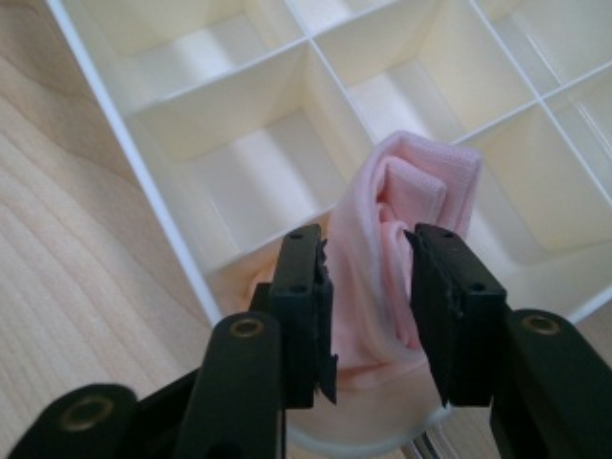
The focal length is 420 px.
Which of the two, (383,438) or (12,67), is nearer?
(383,438)

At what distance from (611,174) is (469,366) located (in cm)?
17.0

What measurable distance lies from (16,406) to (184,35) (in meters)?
0.166

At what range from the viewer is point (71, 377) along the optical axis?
16.1 centimetres

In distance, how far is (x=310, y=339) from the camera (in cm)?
7.2

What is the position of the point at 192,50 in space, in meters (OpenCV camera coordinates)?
(-0.052, -0.082, 0.193)

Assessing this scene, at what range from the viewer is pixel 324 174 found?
0.182 meters

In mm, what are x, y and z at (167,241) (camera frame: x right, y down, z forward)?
(-56, 5, 174)

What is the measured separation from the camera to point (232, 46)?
0.637 ft

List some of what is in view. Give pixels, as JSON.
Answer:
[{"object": "rolled pink cloth", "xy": [425, 180]}, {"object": "white compartment tray", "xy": [148, 180]}]

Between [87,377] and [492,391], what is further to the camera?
[87,377]

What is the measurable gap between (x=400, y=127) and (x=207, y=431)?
0.165m

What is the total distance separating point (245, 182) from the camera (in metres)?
0.179

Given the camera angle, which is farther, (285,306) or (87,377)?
(87,377)

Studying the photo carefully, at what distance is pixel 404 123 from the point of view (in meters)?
0.188

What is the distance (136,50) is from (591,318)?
23.4 cm

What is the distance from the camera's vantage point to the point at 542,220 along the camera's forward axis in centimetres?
17.0

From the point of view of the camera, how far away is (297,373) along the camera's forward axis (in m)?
0.073
